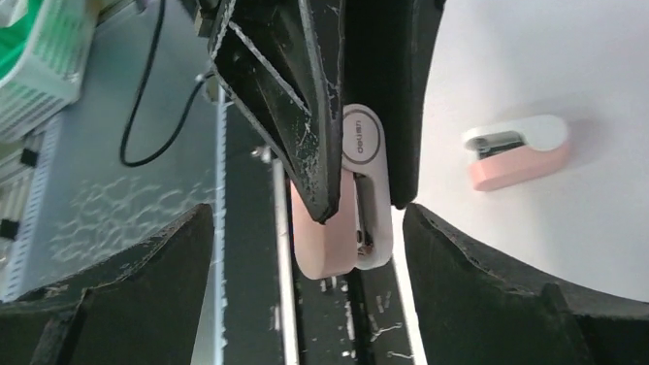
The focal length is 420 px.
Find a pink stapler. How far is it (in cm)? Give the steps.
Location: (520, 147)
Opposite edges: (512, 121), (525, 180)
Size in pixels = √((525 − 512)² + (180 − 121)²) = 60 px
Real size ≈ 4.1 cm
Depth = focal length × real size / size in pixels = 420 × 4.1 / 60 = 28.7 cm
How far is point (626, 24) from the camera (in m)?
0.293
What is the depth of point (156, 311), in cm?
9.2
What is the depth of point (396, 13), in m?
0.153
